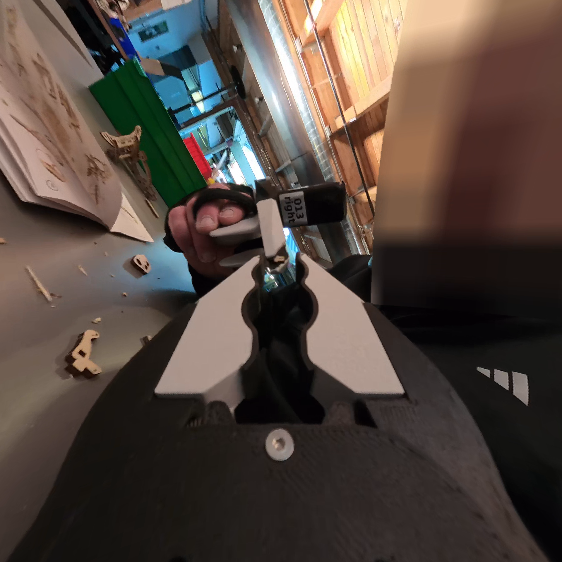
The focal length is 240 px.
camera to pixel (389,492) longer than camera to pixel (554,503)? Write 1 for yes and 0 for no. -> 0
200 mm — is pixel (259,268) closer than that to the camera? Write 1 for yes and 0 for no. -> 1
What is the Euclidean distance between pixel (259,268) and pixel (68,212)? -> 164 mm
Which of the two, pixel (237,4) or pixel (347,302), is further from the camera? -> pixel (237,4)
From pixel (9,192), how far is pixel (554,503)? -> 379 mm
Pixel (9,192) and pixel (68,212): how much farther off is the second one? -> 42 mm
